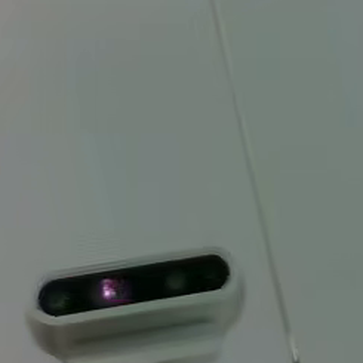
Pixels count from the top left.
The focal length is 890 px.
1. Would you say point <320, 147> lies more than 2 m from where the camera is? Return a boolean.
False
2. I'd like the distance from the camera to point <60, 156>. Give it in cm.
79.2
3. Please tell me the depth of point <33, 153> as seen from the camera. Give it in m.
0.794
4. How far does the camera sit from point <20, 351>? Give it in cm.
79.5
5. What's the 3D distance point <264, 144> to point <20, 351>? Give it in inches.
11.1
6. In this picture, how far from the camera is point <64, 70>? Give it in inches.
31.2
